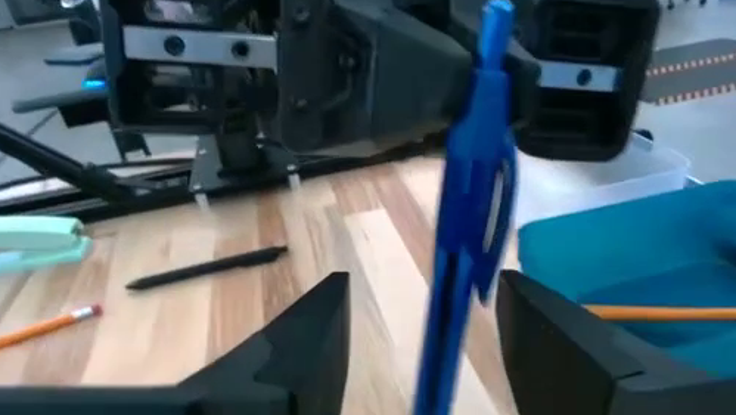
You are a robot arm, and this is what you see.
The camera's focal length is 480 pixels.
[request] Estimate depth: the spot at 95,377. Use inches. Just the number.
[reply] 13.3
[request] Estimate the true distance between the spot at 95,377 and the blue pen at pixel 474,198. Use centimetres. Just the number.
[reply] 34.7
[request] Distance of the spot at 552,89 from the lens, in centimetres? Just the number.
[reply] 18.4
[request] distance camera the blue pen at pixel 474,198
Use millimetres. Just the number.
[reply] 94
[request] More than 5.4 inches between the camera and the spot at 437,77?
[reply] no
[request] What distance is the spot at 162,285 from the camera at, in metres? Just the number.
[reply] 0.424
